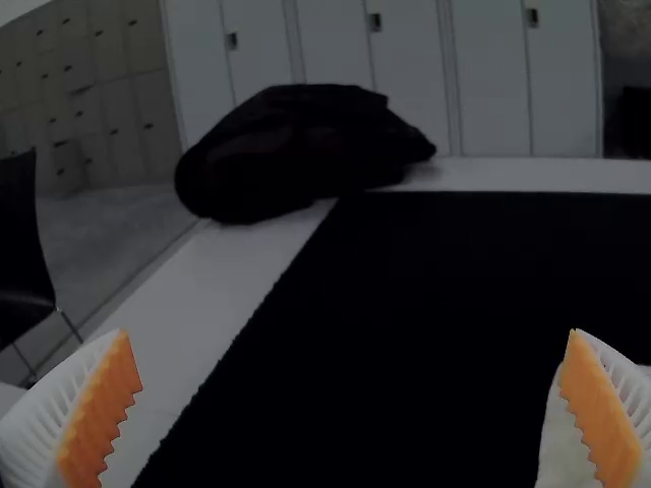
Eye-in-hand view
Estimate the true distance between the spot at pixel x=476, y=144 and the spot at pixel x=69, y=193. [metres] Leave out the unit. 3.34
Which is nearest the camera out of the spot at pixel x=227, y=340 and the spot at pixel x=476, y=144? spot at pixel x=227, y=340
What's the depth to the spot at pixel x=72, y=230 (metres)? Leave out the unit. 3.38
Could you work out the distance between the spot at pixel x=444, y=68 and the spot at pixel x=72, y=230 (metres)? Leave out the unit. 2.68
Which is nearer to the camera, would you say: the spot at pixel x=444, y=68 or the spot at pixel x=69, y=193? spot at pixel x=444, y=68
Which is the more distant of the spot at pixel x=420, y=106 and the spot at pixel x=226, y=340? spot at pixel x=420, y=106
Please give distance of the spot at pixel x=226, y=340 from the spot at pixel x=420, y=106. [metres] Leave out the unit. 3.13
